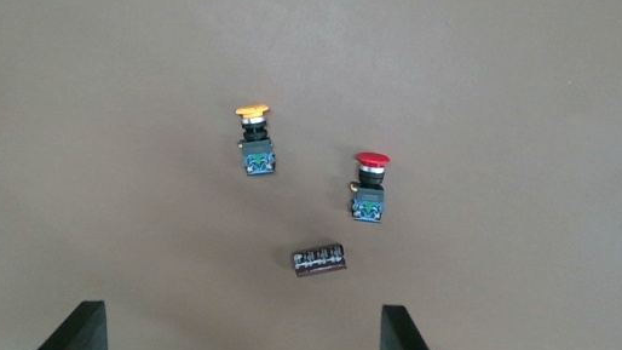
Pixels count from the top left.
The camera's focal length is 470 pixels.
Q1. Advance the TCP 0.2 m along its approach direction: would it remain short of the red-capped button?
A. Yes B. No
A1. A. Yes

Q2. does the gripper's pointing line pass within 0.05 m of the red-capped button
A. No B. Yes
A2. A. No

